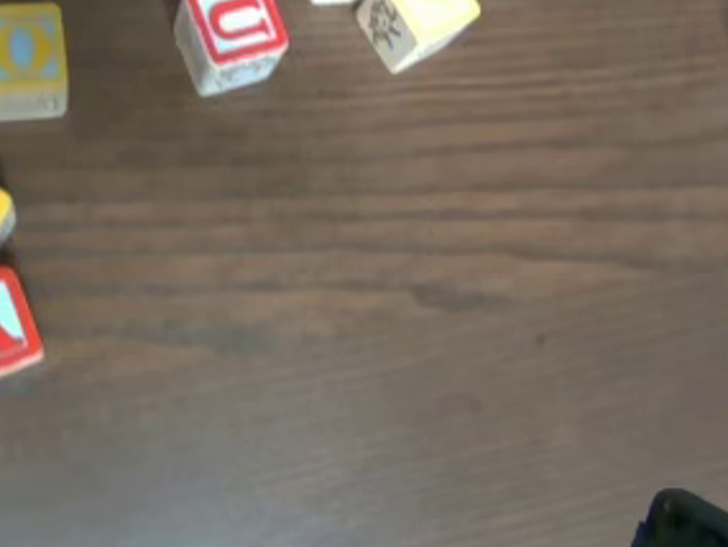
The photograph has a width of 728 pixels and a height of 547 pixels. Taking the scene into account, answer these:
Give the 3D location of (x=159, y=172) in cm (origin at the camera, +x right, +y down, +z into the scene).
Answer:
(-7.5, -3.7, 29.5)

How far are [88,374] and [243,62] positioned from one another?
0.395ft

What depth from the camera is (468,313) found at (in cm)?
33.0

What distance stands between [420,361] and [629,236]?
4.25 inches

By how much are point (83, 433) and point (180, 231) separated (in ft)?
0.257

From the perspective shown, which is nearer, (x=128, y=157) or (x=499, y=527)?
(x=128, y=157)

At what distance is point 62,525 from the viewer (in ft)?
0.872

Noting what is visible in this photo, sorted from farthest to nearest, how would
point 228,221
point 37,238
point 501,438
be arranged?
point 501,438, point 228,221, point 37,238

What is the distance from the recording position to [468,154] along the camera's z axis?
34.1 centimetres

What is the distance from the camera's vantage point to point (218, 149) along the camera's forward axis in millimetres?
304

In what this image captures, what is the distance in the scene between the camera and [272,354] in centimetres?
30.0

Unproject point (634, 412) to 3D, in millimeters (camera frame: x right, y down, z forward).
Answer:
(104, 54, 349)

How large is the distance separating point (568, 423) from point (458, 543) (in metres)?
0.064

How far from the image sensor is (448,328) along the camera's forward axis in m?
0.326

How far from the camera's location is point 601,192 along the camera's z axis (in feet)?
1.181

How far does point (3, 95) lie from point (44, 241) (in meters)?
0.052

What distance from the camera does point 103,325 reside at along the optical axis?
11.02 inches

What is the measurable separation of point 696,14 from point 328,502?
0.270 meters

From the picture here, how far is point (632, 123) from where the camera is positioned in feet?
1.216

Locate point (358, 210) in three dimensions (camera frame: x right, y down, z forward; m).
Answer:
(-0.003, -0.024, 0.320)

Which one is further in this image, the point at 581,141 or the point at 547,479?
the point at 581,141

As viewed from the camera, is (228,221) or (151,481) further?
(228,221)

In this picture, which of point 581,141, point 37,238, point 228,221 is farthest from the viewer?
point 581,141
